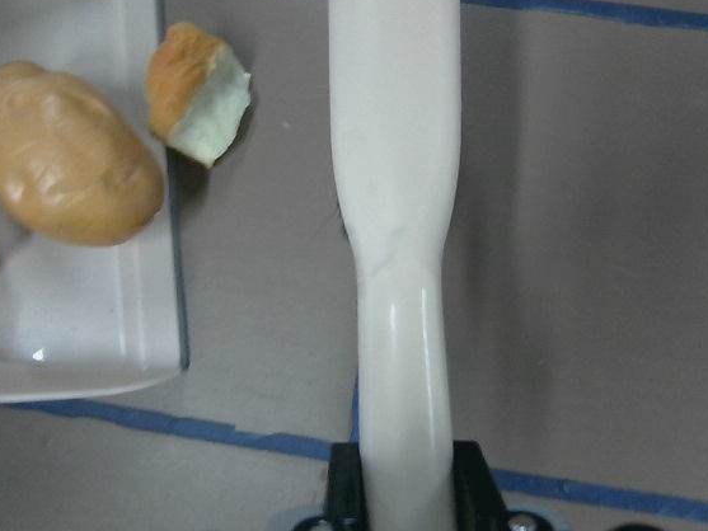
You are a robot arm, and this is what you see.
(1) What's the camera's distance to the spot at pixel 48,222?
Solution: 24.3 centimeters.
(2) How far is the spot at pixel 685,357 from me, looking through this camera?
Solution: 26.9 centimeters.
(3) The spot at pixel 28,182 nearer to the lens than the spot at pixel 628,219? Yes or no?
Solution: Yes.
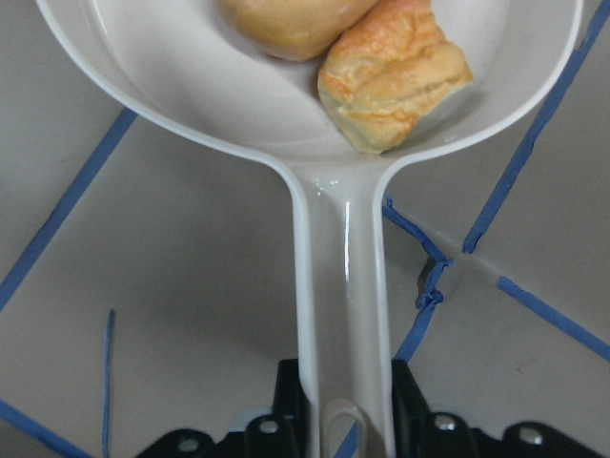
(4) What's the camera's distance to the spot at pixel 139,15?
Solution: 19.2 centimeters.
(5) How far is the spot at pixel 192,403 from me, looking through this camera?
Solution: 31.9 centimeters.
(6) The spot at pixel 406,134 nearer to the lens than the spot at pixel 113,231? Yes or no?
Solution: Yes.
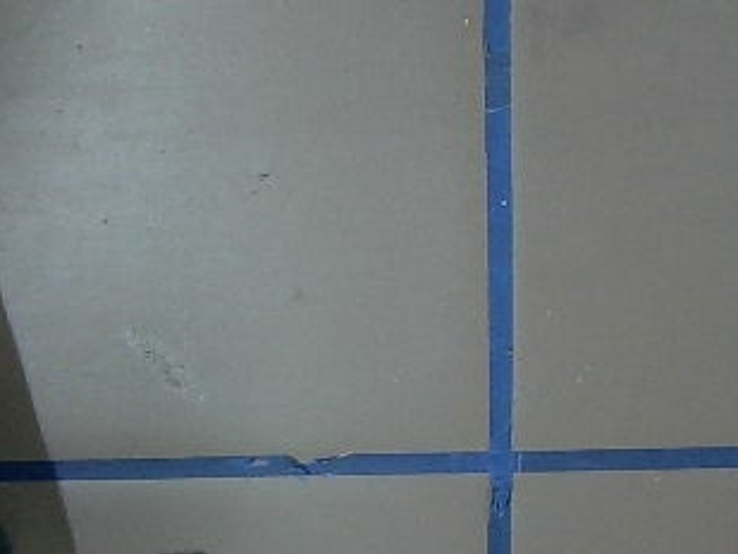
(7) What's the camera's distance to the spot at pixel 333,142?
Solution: 43.9 centimeters.
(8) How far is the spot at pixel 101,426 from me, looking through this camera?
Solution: 49.2 centimeters.
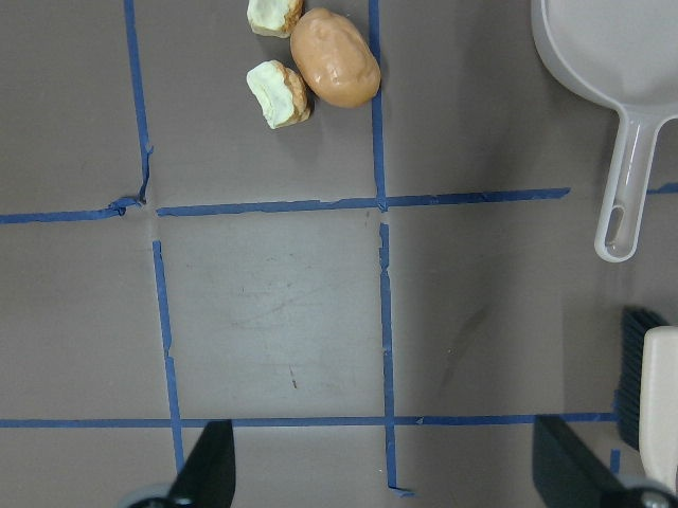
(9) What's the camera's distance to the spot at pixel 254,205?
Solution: 50.4 centimeters.
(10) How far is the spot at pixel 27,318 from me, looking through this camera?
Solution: 54.0 centimeters.
